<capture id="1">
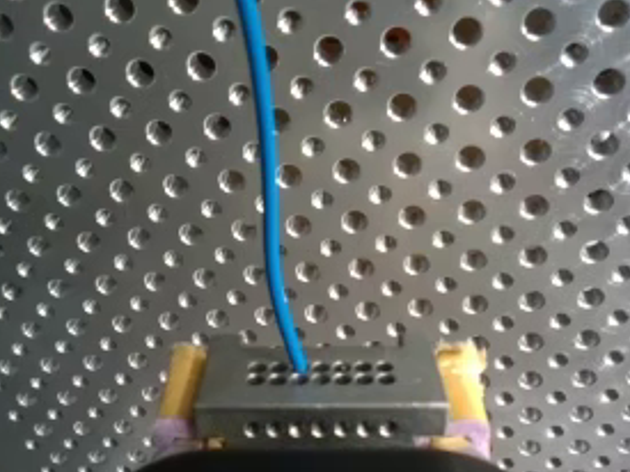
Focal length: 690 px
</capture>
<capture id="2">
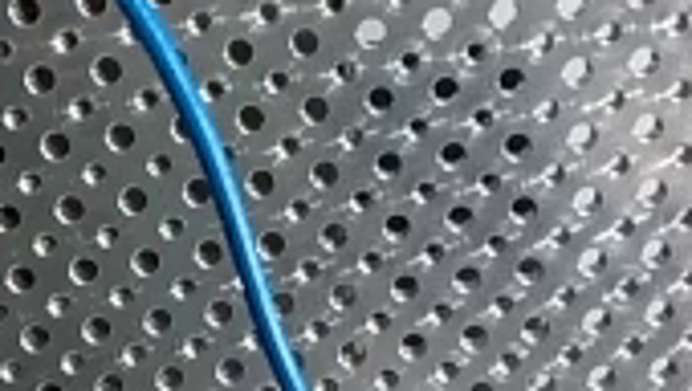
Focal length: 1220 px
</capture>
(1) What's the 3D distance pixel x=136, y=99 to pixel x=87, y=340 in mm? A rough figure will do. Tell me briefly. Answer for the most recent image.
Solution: 80 millimeters
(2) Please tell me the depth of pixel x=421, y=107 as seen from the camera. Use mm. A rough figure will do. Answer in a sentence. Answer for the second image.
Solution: I'd say 376 millimeters.
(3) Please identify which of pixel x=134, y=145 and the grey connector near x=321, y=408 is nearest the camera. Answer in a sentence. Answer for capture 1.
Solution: The closer one is the grey connector near x=321, y=408.
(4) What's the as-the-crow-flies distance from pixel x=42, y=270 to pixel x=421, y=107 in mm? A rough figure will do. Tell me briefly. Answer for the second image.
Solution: About 129 millimeters apart.
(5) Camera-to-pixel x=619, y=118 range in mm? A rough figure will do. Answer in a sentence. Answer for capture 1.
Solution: It's roughly 211 millimeters from the lens.
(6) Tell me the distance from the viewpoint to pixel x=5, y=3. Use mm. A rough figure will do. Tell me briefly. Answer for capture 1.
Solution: 212 millimeters.
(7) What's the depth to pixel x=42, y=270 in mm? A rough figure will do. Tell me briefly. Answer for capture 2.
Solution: Roughly 388 millimeters from the viewpoint.
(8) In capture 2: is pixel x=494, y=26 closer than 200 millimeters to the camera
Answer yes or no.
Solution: No
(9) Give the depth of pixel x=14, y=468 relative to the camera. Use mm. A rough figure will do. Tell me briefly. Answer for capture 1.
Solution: 341 millimeters from the camera.
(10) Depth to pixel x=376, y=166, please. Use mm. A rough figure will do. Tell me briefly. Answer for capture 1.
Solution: 229 millimeters from the camera.
